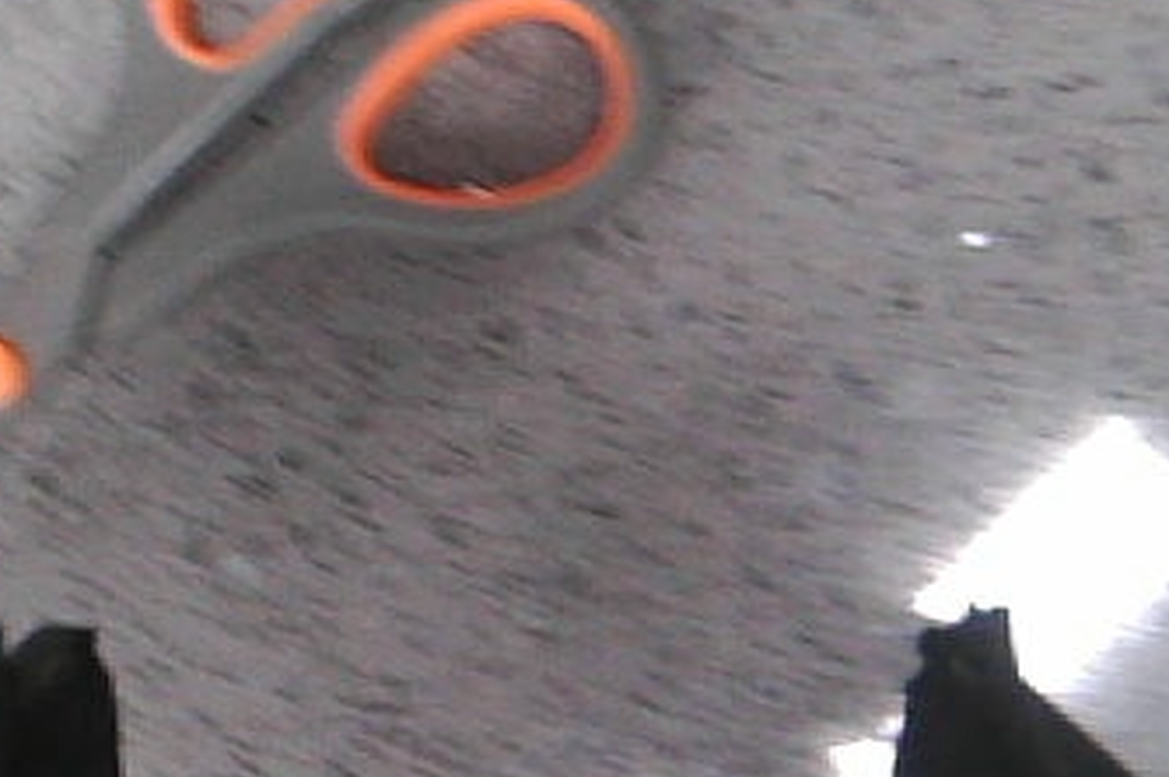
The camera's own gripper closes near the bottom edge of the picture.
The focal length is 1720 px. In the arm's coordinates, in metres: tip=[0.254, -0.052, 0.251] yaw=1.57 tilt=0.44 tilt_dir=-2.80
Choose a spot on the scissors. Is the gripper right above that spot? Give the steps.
Scissors: pixel (222, 162)
Spot straight below the gripper: (627, 551)
Offset right in the picture: about -0.061 m
Offset up in the picture: about 0.055 m
Picture right, in the arm's axes = (cos(yaw), sin(yaw)) = (cos(1.57), sin(1.57)) = (0.001, 1.000)
Picture up, in the arm's axes = (-sin(yaw), cos(yaw)) = (-1.000, 0.001)
Move = offset right * picture right + offset up * picture up = -0.061 * (0.001, 1.000) + 0.055 * (-1.000, 0.001) = (-0.055, -0.061) m
Target = tip + move = (0.254, -0.052) + (-0.055, -0.061) = (0.199, -0.113) m
Length of the move = sqrt((-0.055)^2 + (-0.061)^2) = 0.082 m
Lined up (within 0.02 m)? 0.082 >= 0.02, so no
